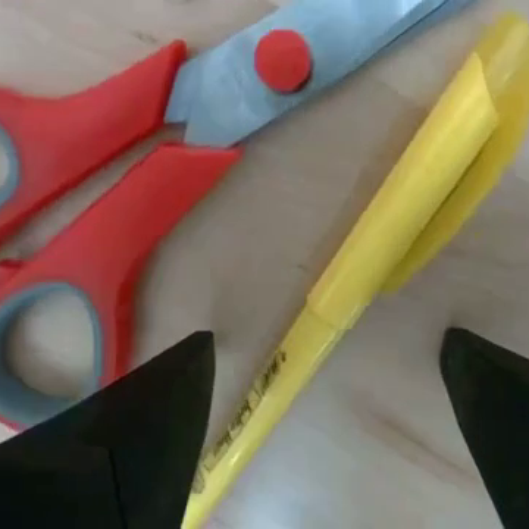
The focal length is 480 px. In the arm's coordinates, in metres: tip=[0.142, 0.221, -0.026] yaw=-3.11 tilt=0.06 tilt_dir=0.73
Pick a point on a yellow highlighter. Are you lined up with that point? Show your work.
Yellow highlighter: at (462, 152)
Where the gripper would land: (328, 347)
Error right in the picture ≈ 0.019 m
Error up in the picture ≈ 0.046 m
Picture right, in the arm's axes = (cos(yaw), sin(yaw)) = (cos(-3.11), sin(-3.11)) = (-1.000, -0.032)
Picture up, in the arm's axes = (-sin(yaw), cos(yaw)) = (0.032, -1.000)
Move = error right * picture right + error up * picture up = 0.019 * (-1.000, -0.032) + 0.046 * (0.032, -1.000) = (-0.018, -0.047) m
New position = tip + move = (0.142, 0.221) + (-0.018, -0.047) = (0.124, 0.174) m
Length of the move = sqrt((-0.018)^2 + (-0.047)^2) = 0.050 m
Lined up (within 0.02 m)? 0.050 >= 0.02, so no
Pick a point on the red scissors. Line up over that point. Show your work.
Red scissors: at (224, 93)
Where the gripper would land: (328, 347)
Error right in the picture ≈ -0.020 m
Error up in the picture ≈ 0.055 m
Picture right, in the arm's axes = (cos(yaw), sin(yaw)) = (cos(-3.11), sin(-3.11)) = (-1.000, -0.032)
Picture up, in the arm's axes = (-sin(yaw), cos(yaw)) = (0.032, -1.000)
Move = error right * picture right + error up * picture up = -0.020 * (-1.000, -0.032) + 0.055 * (0.032, -1.000) = (0.022, -0.054) m
New position = tip + move = (0.142, 0.221) + (0.022, -0.054) = (0.164, 0.167) m
Length of the move = sqrt(0.022^2 + (-0.054)^2) = 0.058 m
Already lined up (within 0.02 m)? 0.058 >= 0.02, so no
